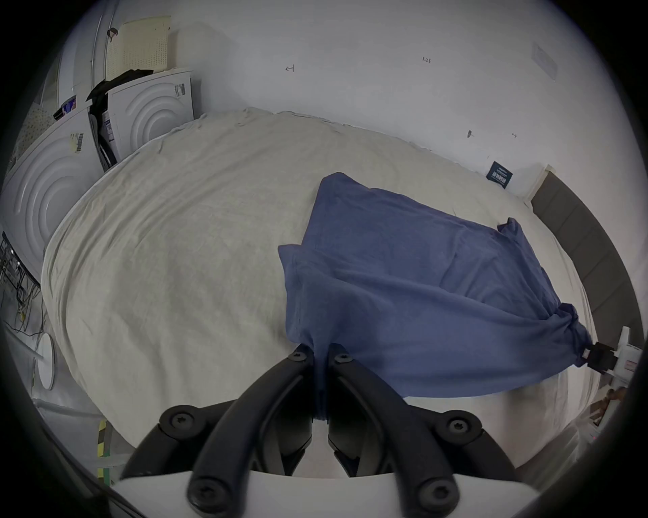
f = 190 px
**Judge whether the surface at x=422, y=390 lies more than 68 mm away from the camera. Reply YES or NO.**
YES

**Judging from the image, how far is the surface at x=191, y=401 from the surface at x=237, y=241 (millimeters)? No need to be exact. Digits only.**
186

**camera to the surface at x=191, y=158 distance pls
Report lengths in millimeters. No need to be exact. Digits only.**
351

**Tell me: the surface at x=237, y=241 or the surface at x=223, y=361, which is nearer the camera?**
surface at x=223, y=361

**What's the distance from my viewpoint to the surface at x=228, y=209 (millimeters)? No need to be exact. Digits only.**
255

**From this vantage point, how far off is the surface at x=191, y=401 (millimeters)? No need to be exact. Digits only.**
111

**From the camera's point of view, is the surface at x=277, y=305 more than 100 mm away? Reply YES or NO.**
YES

**Quick check: how far is the surface at x=228, y=209 from the surface at x=277, y=305 (millimeters)? No need to be exact. Digits only.**
169

